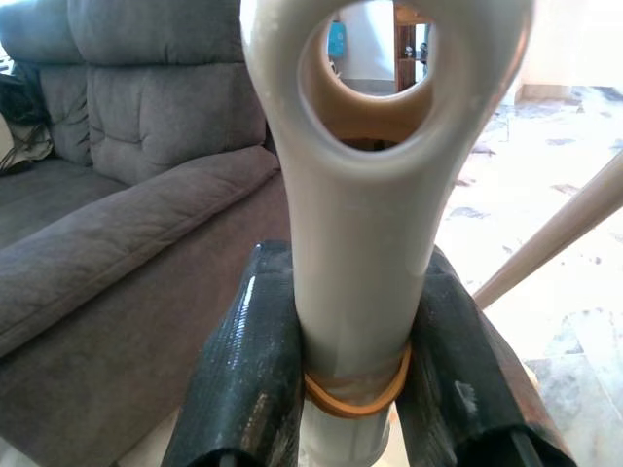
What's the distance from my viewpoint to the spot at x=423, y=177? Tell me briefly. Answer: Looks like 6.6 cm.
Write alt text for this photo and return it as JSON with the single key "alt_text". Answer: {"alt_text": "Close-up of a glossy off-white object with a ring-shaped top held between two dark gripper fingers, with a grey sofa on the left and a sunlit marble-patterned floor on the right."}
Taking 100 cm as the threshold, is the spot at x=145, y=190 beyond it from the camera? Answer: Nope
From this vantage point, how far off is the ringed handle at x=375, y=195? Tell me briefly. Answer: 6.6 cm from the camera.
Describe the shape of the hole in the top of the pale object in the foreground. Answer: The hole is round and goes all the way through.
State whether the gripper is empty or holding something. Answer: Holding something
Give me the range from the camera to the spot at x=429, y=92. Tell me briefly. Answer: Estimated at 7.3 cm.
